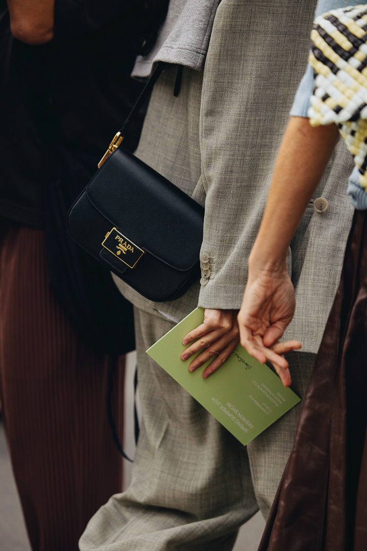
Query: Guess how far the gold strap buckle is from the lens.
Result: 108.5 cm
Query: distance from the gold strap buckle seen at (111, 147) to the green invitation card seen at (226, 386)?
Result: 35.1 cm
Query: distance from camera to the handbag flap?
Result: 106.4 cm
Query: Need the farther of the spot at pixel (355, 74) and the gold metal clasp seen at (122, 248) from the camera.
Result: the gold metal clasp seen at (122, 248)
